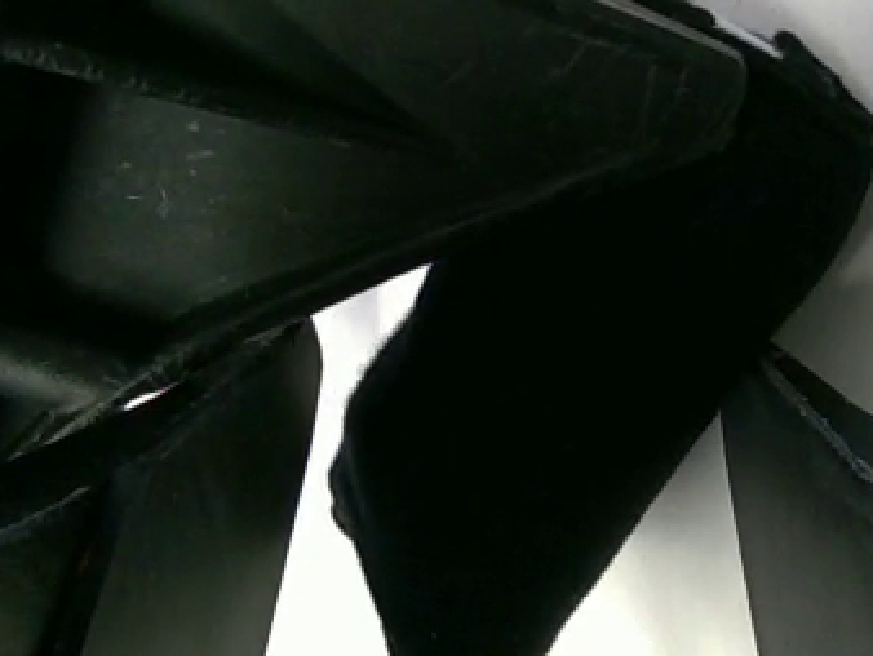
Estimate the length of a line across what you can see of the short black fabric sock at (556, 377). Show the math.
Real size ≈ 10.8 cm
Opposite edges: (386, 632), (787, 33)
Apparent size = √((787 - 386)² + (632 - 33)²) = 721 px
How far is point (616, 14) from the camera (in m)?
0.110
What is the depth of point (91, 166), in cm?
10.6
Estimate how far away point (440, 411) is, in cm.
14.2
